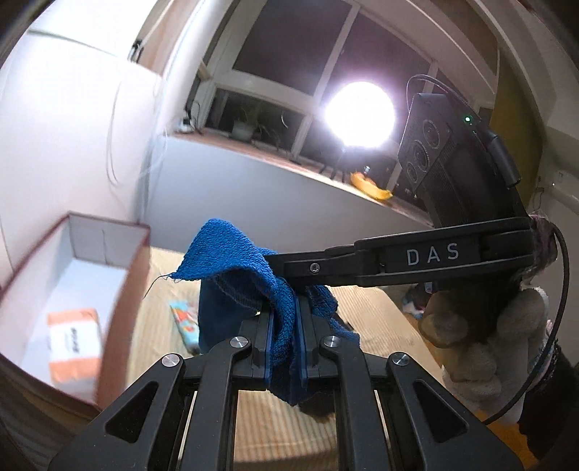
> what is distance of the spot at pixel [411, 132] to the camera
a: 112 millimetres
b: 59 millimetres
a
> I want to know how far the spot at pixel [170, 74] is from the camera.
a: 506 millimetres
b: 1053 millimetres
a
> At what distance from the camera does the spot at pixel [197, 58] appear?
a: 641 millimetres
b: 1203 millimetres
a
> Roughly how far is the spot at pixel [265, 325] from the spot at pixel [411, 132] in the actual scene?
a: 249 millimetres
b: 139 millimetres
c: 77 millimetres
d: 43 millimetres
b
